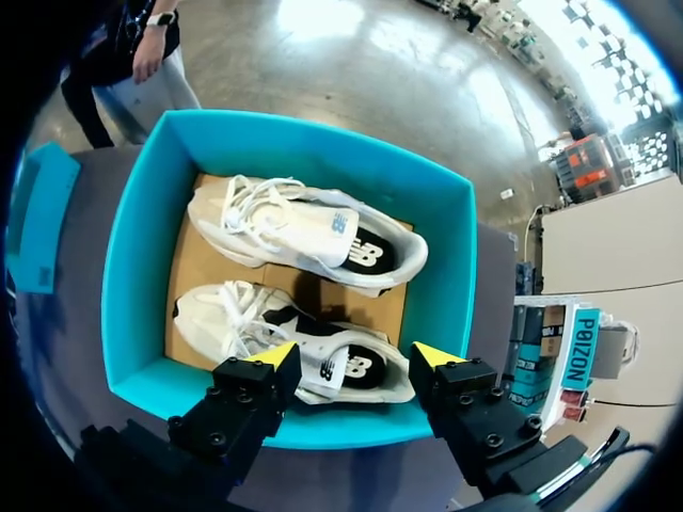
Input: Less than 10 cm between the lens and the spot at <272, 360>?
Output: yes
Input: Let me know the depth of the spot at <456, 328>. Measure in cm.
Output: 22.1
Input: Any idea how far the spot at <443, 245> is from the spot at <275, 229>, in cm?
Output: 20.0
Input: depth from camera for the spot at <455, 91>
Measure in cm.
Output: 172.8
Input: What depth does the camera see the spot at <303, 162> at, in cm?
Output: 23.6
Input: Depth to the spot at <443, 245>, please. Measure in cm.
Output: 27.2
